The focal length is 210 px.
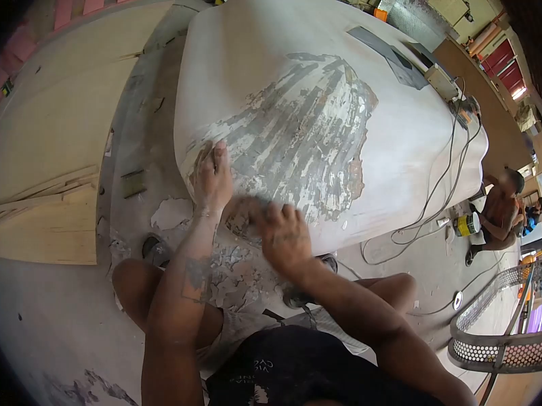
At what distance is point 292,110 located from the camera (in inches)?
15.26

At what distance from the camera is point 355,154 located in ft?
1.488

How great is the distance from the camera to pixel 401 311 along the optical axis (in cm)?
41.2

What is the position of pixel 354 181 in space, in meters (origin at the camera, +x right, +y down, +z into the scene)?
(0.208, -0.054, 0.487)

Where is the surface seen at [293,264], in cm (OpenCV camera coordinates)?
(3.5, 10.0, 32.6)

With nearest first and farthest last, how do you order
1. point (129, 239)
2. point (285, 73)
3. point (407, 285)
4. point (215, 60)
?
point (285, 73)
point (407, 285)
point (215, 60)
point (129, 239)

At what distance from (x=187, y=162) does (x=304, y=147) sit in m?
0.276

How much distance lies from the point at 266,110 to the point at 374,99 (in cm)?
24.3

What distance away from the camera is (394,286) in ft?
1.465

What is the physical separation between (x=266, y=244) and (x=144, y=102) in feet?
3.449

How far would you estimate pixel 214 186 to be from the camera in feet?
1.127

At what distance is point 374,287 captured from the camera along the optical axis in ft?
1.552

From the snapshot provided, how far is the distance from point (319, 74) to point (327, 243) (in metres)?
0.387

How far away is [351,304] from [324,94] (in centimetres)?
38.6

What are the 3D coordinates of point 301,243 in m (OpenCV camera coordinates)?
(0.051, 0.069, 0.346)

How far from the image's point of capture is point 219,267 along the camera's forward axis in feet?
2.445

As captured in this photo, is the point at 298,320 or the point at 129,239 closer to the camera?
the point at 298,320

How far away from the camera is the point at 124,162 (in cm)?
74.2

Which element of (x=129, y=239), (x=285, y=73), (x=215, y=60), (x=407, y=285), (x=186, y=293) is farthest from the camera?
(x=129, y=239)

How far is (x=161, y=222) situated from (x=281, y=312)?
585mm

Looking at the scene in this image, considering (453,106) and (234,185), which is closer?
(234,185)

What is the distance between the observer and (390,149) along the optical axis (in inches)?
17.92
